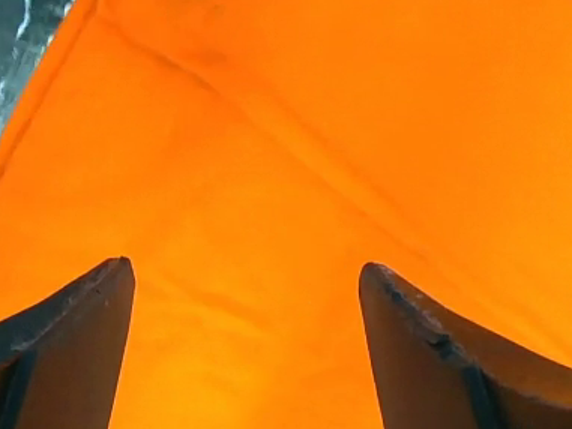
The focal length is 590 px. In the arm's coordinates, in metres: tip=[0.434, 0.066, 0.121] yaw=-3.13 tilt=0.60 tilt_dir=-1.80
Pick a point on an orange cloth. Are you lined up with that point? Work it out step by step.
Orange cloth: at (316, 72)
Spot straight below the gripper: (207, 177)
Offset right in the picture ≈ 0.046 m
Offset up in the picture ≈ 0.043 m
Picture right, in the arm's axes = (cos(yaw), sin(yaw)) = (cos(-3.13), sin(-3.13)) = (-1.000, -0.012)
Picture up, in the arm's axes = (-sin(yaw), cos(yaw)) = (0.012, -1.000)
Move = offset right × picture right + offset up × picture up = 0.046 × (-1.000, -0.012) + 0.043 × (0.012, -1.000) = (-0.045, -0.044) m
Target = tip + move = (0.434, 0.066) + (-0.045, -0.044) = (0.389, 0.022) m
Distance to move = √((-0.045)² + (-0.044)²) = 0.063 m
Lined up (within 0.02 m)? 0.063 ≥ 0.02, so no
